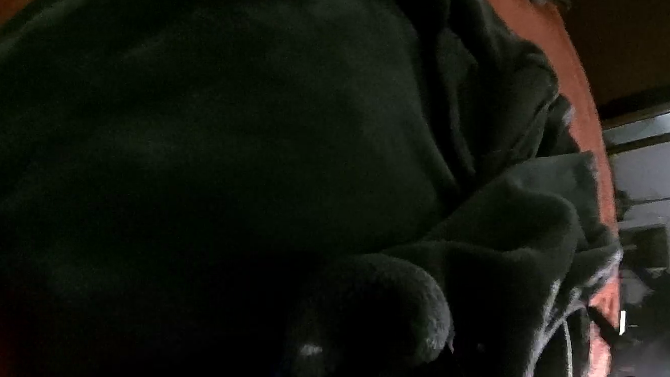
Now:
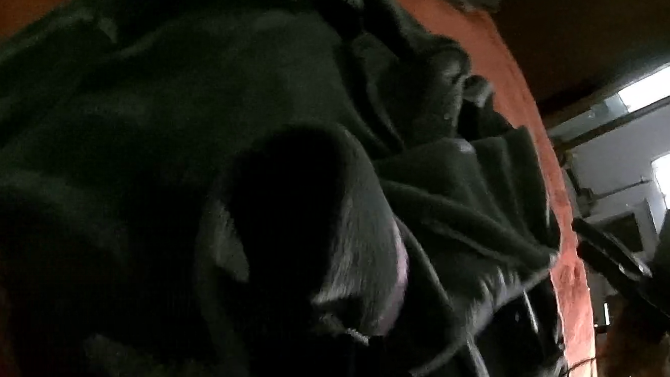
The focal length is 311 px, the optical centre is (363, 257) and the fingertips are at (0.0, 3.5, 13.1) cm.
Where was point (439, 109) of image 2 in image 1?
[519, 143]
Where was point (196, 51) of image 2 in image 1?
[238, 54]
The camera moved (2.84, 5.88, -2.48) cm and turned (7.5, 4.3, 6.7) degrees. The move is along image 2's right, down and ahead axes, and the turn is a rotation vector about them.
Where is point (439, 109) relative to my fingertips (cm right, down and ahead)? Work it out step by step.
Same point in image 1: (519, 143)
Lens distortion: large, but it mostly cancels out here
Corrected for the turn = (519, 143) rotated by (-7.5, -4.3, -6.7) degrees = (474, 175)
Disparity in y = 175 − 109 = 66 px
Pixels from centre = 175 − 257 = -82 px
Depth = (focal length × move down − pixels from centre × move ahead) ÷ disparity = (311 × 5.88 − (-82) × (-2.48)) ÷ 66 = (1828.68 − 203.36) ÷ 66 = 1625.32 ÷ 66 = 24.6 cm
Right of the camera ≈ 6.7 cm
Down from the camera ≈ -13.0 cm
Offset = (right, down, depth) − fingertips = (6.7, -13.0, 24.6) − (0.0, 3.5, 13.1) = (6.7, -16.5, 11.5) cm
Between the fingers? no
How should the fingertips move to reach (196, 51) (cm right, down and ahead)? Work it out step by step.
Same point in image 1: (238, 54)
Lens distortion: too large to triangulate
Depth by eye ≈ 14.9 cm
Right of the camera ≈ -11.0 cm
Down from the camera ≈ -13.6 cm
Offset = (right, down, depth) − fingertips = (-11.0, -13.6, 14.9) − (0.0, 3.5, 13.1) = (-11.0, -17.1, 1.8) cm
Between the fingers? no
